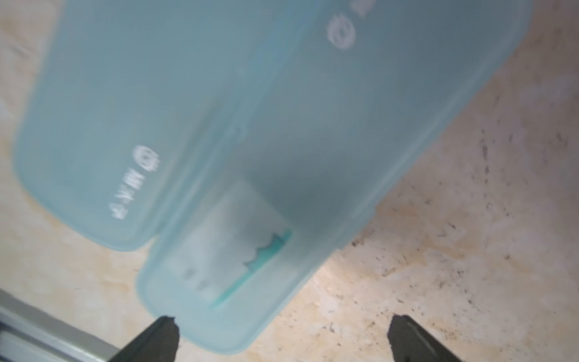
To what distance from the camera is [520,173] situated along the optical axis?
115 millimetres

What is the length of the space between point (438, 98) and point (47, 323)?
0.27m

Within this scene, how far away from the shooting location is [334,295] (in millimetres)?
136

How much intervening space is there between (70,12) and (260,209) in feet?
0.39

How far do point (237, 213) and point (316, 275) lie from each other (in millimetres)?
58

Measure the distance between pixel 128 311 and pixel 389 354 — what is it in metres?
0.17

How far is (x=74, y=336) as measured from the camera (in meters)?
0.15

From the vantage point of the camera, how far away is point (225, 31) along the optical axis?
0.10m

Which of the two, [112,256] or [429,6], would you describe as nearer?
[429,6]

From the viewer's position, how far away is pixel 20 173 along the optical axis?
120 mm

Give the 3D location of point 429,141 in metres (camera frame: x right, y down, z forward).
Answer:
(0.069, -0.018, 0.113)

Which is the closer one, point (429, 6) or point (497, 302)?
point (429, 6)

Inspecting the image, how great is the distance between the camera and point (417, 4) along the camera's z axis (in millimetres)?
98

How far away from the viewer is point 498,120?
0.360ft

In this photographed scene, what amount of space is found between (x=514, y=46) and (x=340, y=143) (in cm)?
8.3

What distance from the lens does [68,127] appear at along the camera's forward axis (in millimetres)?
113

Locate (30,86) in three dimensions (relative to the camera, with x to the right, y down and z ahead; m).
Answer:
(-0.127, -0.043, 0.109)

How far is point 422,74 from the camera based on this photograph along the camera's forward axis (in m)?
0.10

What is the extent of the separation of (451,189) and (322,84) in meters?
0.08

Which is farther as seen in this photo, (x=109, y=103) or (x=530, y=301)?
(x=530, y=301)

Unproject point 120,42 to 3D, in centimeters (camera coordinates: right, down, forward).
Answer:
(-7.7, -5.8, 10.3)
